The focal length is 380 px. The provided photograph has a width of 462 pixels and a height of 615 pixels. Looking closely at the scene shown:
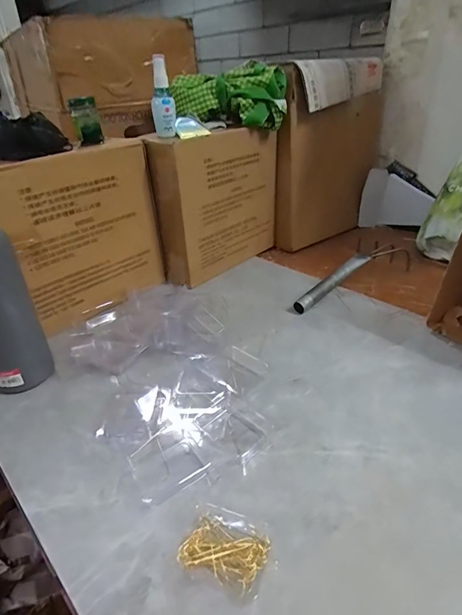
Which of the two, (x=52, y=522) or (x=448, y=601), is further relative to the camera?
(x=52, y=522)

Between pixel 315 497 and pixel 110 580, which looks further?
pixel 315 497

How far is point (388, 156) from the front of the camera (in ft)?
3.35

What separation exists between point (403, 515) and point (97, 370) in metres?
0.42

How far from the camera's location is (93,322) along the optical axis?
0.69 metres

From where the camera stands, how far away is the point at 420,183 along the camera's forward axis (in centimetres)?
97.2

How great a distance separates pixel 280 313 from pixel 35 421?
0.41m

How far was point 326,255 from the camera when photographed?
2.923 ft

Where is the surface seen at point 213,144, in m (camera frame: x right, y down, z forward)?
(-0.031, -0.294, 0.693)

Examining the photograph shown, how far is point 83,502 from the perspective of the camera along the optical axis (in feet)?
1.28

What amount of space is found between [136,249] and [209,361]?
0.29 m

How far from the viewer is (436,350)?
56.8 cm

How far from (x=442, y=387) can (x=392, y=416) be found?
9.5 centimetres

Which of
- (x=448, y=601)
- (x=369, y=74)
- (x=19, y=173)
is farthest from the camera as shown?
(x=369, y=74)

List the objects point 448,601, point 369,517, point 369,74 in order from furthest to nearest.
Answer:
point 369,74 > point 369,517 > point 448,601

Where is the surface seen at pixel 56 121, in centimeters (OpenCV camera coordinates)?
(-37.1, -39.4, 81.4)

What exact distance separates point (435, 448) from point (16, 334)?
61.1 cm

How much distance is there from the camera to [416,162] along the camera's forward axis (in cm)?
96.6

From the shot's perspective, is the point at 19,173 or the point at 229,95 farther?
the point at 229,95

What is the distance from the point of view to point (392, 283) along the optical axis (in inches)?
30.89

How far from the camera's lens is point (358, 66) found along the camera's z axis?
81.7cm

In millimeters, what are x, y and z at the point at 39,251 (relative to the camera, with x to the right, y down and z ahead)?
(-294, -86, 589)

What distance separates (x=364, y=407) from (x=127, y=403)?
11.87 inches
